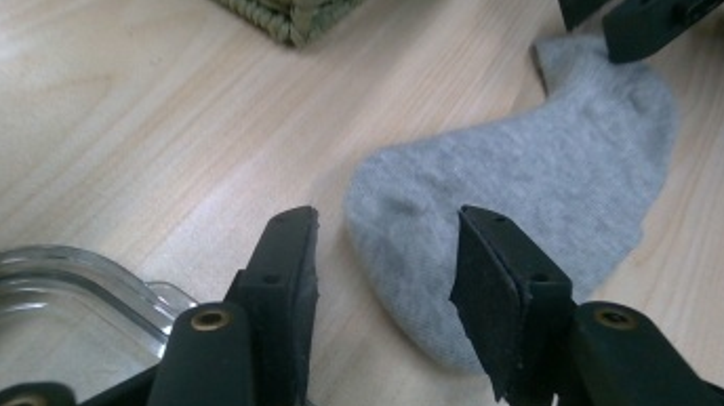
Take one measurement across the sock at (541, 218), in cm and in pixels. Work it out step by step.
Actual size ~ 6.2 cm
Opposite edges: (476, 125), (592, 290)
Size in pixels = sqrt((592 - 476)**2 + (290 - 125)**2) = 202 px
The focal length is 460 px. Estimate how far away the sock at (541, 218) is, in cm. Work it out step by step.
Distance = focal length * actual size / size in pixels = 460 * 6.2 / 202 = 14.1 cm
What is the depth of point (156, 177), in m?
0.123
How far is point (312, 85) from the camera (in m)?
0.150
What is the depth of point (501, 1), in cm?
19.5
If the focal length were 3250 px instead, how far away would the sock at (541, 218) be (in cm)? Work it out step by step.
Distance = focal length * actual size / size in pixels = 3250 * 6.2 / 202 = 99.8 cm
